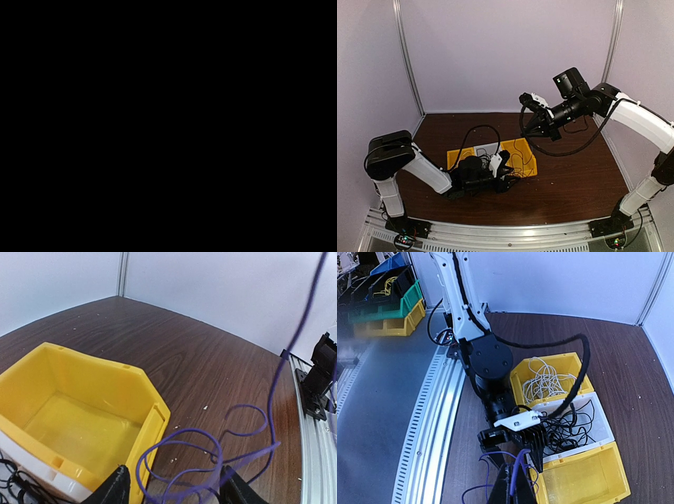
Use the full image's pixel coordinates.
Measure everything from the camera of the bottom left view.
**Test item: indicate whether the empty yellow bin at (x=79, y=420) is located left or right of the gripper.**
Left.

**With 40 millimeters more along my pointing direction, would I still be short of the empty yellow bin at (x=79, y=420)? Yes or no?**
Yes.

